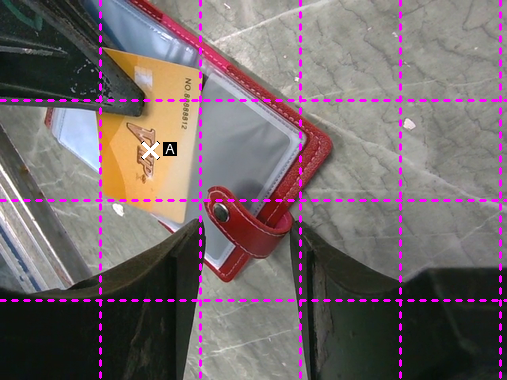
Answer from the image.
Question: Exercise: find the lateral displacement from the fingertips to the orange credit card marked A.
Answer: left by 53 millimeters

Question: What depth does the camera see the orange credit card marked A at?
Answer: 160 millimeters

